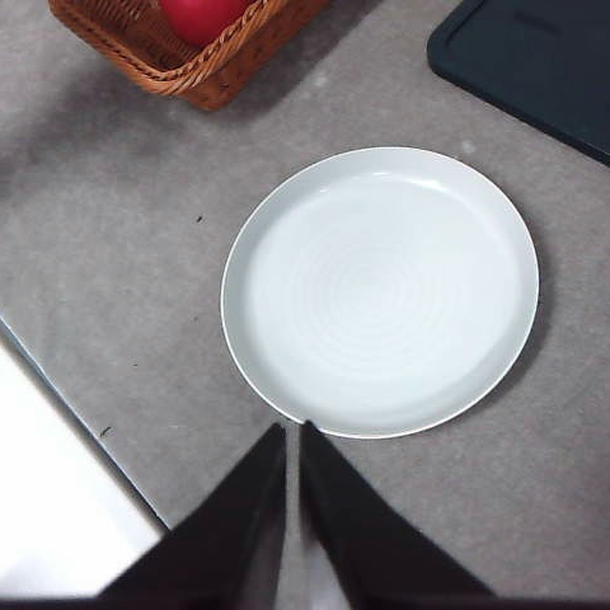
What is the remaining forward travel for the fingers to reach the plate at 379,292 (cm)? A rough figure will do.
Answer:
Approx. 22 centimetres.
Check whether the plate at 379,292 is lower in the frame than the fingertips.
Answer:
No.
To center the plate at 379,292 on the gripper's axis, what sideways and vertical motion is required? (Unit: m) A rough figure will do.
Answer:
Move 0.05 metres right and 0.05 metres down.
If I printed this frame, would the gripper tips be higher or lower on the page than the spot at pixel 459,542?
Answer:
In the frame, the gripper tips appear higher than the spot at pixel 459,542.
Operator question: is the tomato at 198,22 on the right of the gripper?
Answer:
No.
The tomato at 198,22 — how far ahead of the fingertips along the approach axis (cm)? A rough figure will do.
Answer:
Estimated 37 centimetres.
